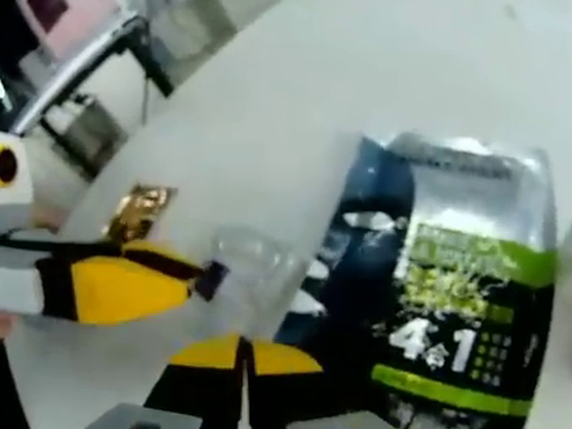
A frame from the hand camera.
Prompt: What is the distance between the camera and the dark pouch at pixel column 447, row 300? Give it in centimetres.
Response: ~10 cm

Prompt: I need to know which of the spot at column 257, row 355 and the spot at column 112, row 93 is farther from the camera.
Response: The spot at column 112, row 93

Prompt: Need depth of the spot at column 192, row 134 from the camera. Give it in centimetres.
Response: ~27 cm

